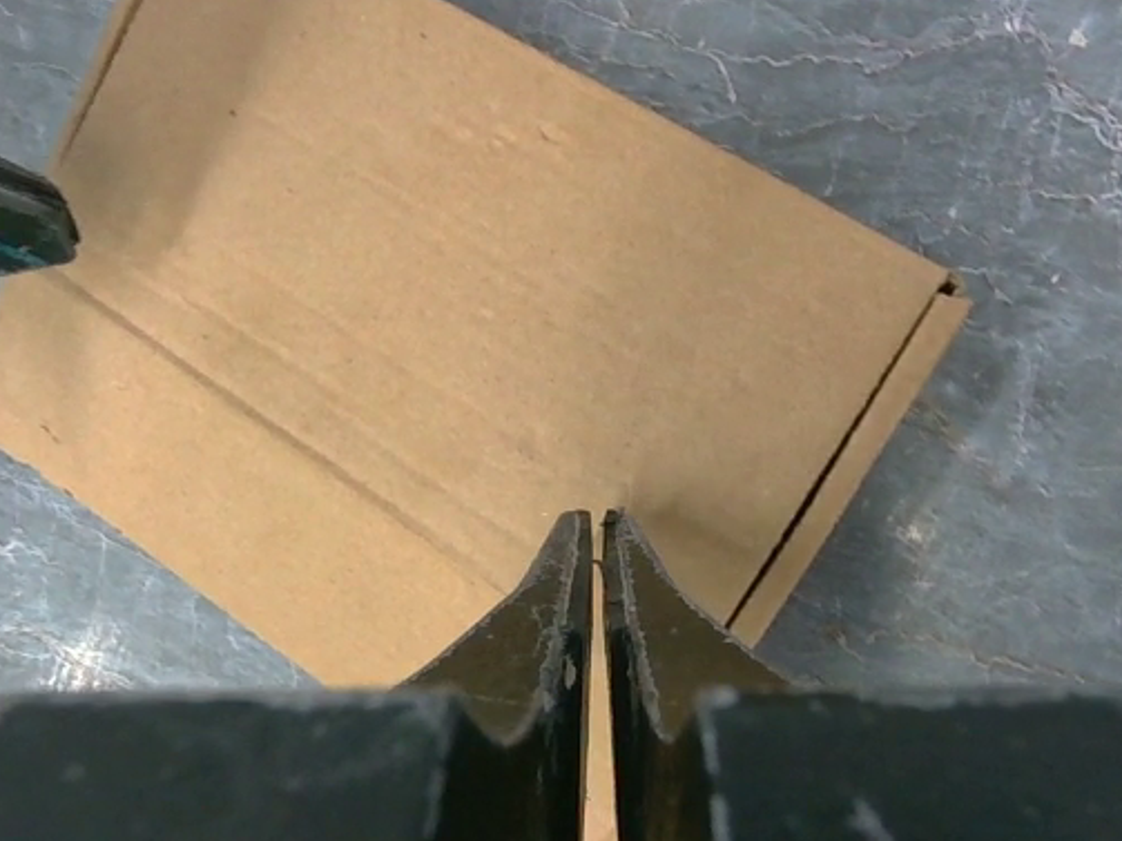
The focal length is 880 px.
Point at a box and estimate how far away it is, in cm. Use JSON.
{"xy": [411, 297], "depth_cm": 16.9}
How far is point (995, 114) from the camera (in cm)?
19.0
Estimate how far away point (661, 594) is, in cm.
10.6
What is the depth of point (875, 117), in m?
0.20
